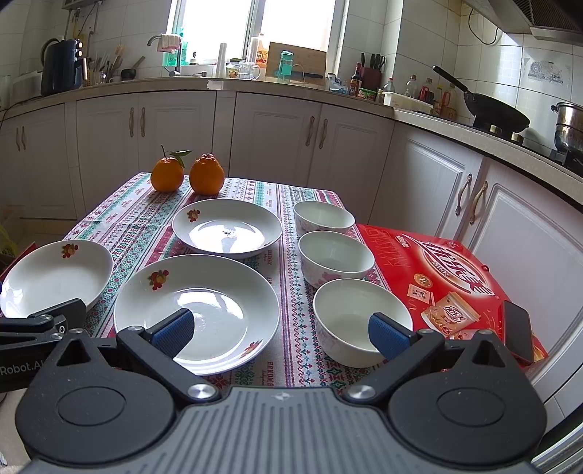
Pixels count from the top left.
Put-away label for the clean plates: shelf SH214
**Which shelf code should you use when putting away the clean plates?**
The clean plates go to shelf SH214.

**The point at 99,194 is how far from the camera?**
Close to 118cm.

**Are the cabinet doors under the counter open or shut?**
Shut

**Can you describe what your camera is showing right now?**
A gripper is over a kitchen table set with white oval plates, cups or bowls, two orange fruits and a red packet, with grey cabinets and a cluttered countertop behind.

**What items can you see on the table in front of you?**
Plates, cups or bowls, two orange fruits, a red packet, a dark phone-like object

